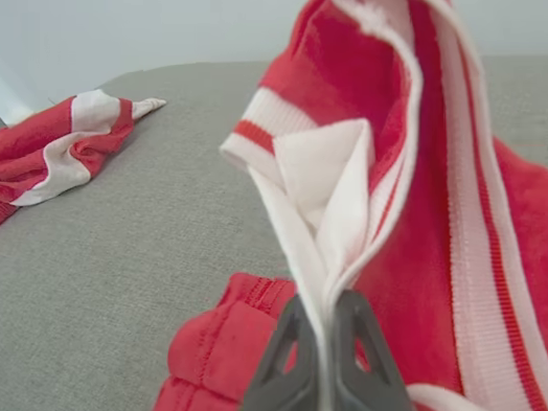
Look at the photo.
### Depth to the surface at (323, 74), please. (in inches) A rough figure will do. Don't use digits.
Five inches

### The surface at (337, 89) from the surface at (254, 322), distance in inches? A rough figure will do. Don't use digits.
Five inches

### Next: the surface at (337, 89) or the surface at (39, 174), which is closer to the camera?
The surface at (337, 89)

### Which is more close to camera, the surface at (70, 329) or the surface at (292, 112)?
The surface at (292, 112)

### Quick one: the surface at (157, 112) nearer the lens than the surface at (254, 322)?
No

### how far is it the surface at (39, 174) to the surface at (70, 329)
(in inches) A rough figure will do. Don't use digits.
Six inches

